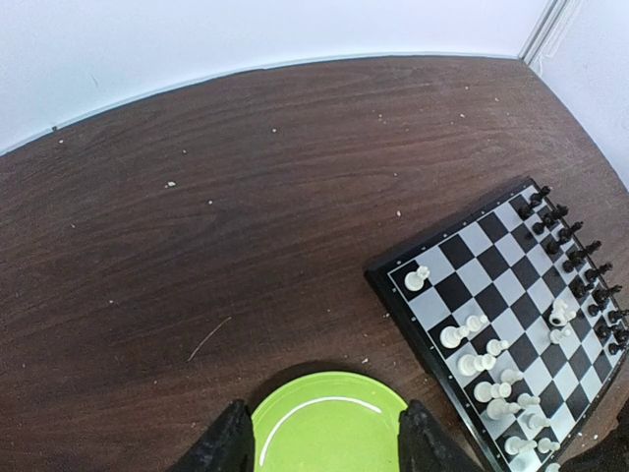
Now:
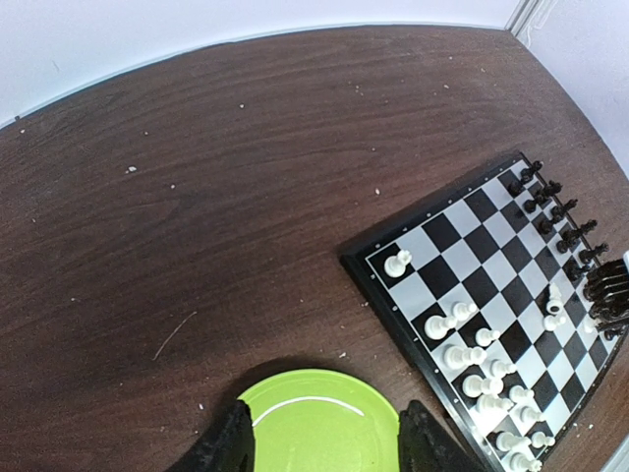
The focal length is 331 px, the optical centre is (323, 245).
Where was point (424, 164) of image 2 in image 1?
[441, 189]
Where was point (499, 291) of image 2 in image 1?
[509, 306]
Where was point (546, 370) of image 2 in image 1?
[552, 380]
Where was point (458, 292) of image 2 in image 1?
[471, 306]
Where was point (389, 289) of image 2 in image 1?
[409, 302]
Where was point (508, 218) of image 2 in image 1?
[518, 239]
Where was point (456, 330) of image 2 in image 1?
[469, 340]
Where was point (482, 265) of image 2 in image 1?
[493, 281]
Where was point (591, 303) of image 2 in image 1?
[595, 319]
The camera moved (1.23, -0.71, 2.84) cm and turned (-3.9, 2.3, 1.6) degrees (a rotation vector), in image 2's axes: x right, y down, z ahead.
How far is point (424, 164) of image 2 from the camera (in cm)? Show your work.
Same point in image 1: (441, 189)
Lens distortion: too large to triangulate
Depth by eye ≈ 34.4 cm
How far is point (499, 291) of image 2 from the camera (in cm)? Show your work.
Same point in image 1: (509, 306)
Lens distortion: too large to triangulate
Depth by eye ≈ 28.0 cm
